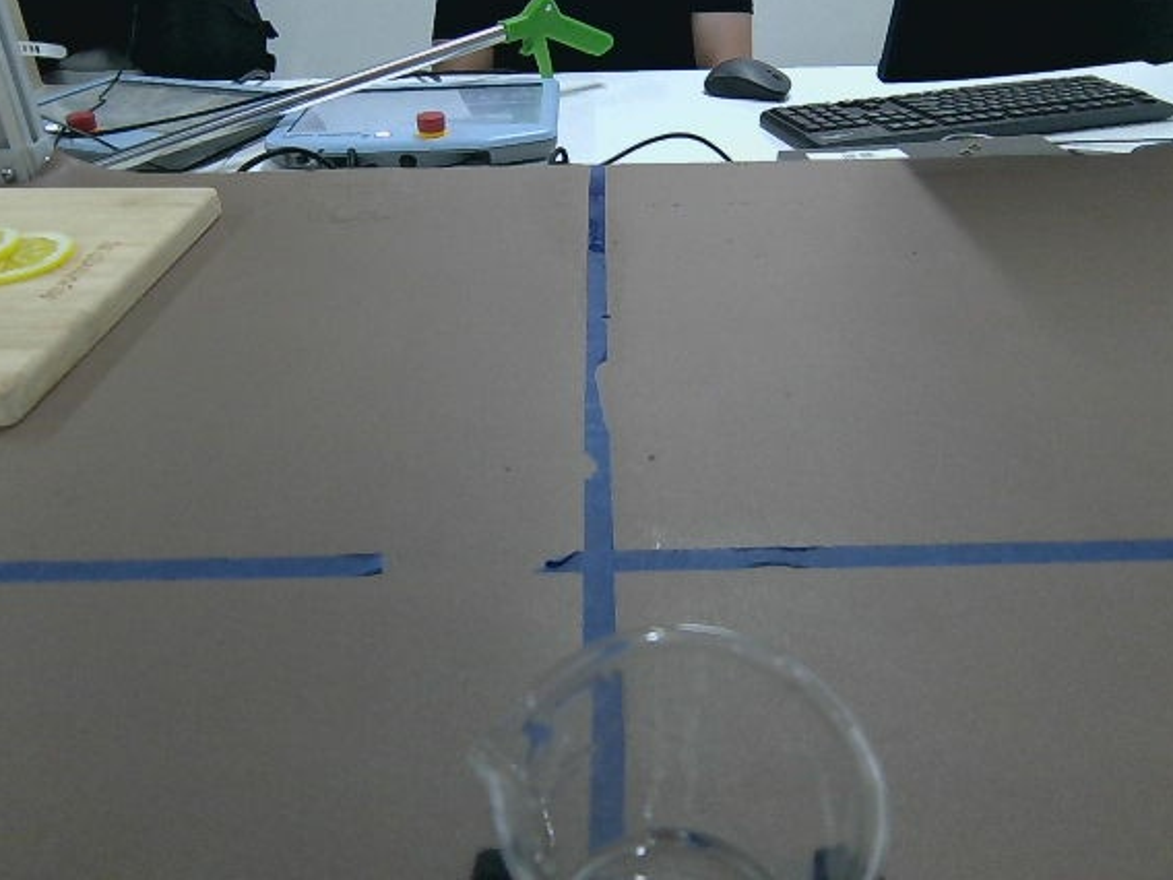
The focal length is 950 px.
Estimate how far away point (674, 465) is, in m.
0.362
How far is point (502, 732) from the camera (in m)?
0.258
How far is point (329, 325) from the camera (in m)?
0.464
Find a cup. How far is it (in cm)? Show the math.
Pixel: (678, 755)
Endpoints: (471, 751), (872, 751)
Span in the image = 872 - 471 = 401 px
Real span ≈ 10.4 cm
Distance from the camera = focal length × real span / span in the image = 950 × 10.4 / 401 = 24.6 cm
